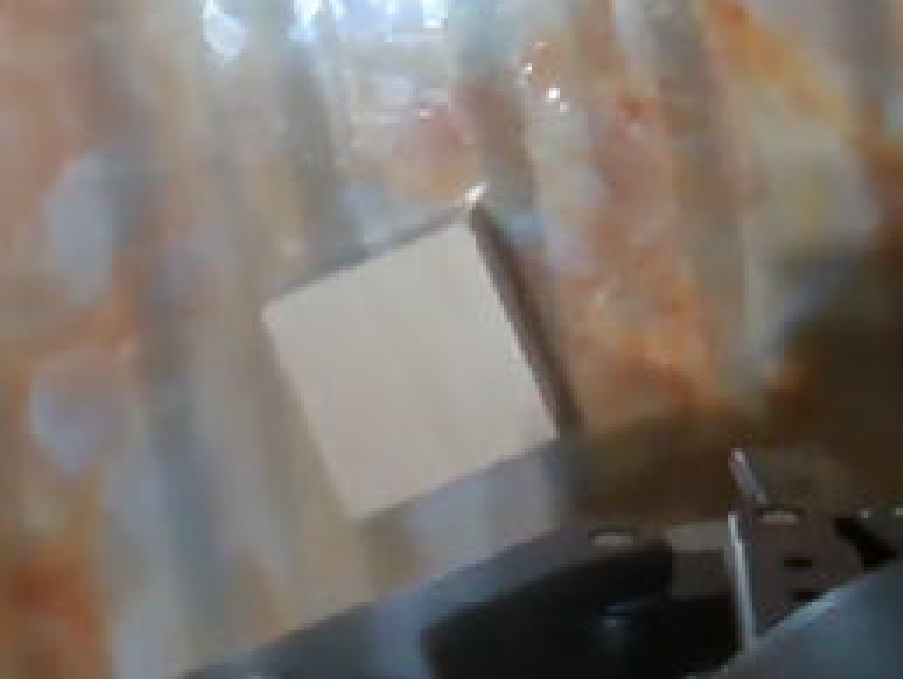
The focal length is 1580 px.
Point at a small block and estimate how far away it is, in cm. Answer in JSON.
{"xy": [414, 379], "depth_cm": 33.3}
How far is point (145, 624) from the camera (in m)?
0.384
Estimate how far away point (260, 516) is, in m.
0.383
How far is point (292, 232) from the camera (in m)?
0.380
